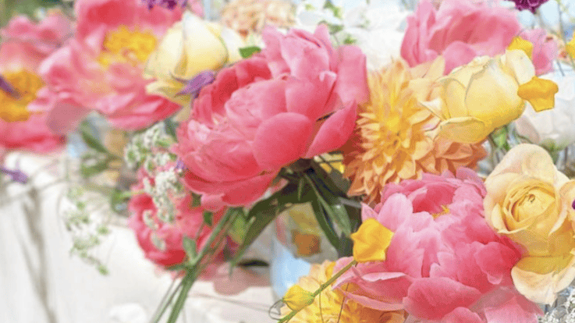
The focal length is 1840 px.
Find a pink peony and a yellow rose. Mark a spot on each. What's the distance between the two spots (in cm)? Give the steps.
Pink peony: at (445, 266), depth ≈ 107.6 cm
Yellow rose: at (484, 96), depth ≈ 109.7 cm
Difference across the image ≈ 10.4 cm
Depth difference = 109.7 - 107.6 = 2.1 cm
Distance = √(difference across the image² + depth difference²) = √(10.4² + 2.1²) = 10.6 cm
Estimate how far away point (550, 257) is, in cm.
106.5
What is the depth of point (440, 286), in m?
1.073
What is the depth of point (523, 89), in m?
1.106
